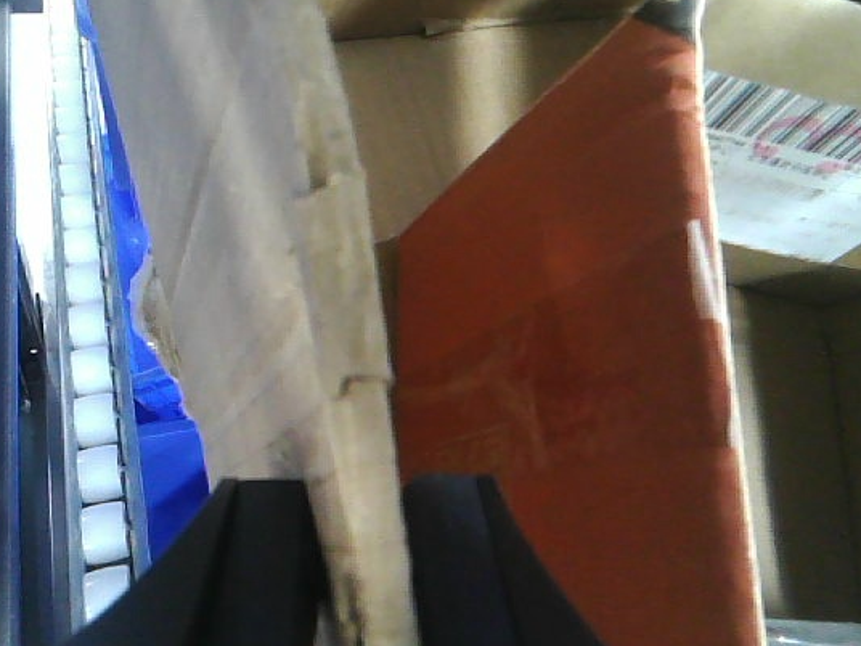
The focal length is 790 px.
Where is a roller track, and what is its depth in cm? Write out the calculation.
Location: (90, 357)
Opposite edges: (57, 288), (119, 284)
Span in the image = sqrt((119 - 57)**2 + (288 - 284)**2) = 62 px
Actual span ~ 3.7 cm
Distance = focal length * actual span / span in the image = 790 * 3.7 / 62 = 47.1 cm
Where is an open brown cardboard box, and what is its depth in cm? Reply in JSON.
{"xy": [251, 195], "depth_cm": 10.8}
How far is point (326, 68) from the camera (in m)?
0.087
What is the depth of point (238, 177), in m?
0.113
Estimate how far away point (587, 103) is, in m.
0.164
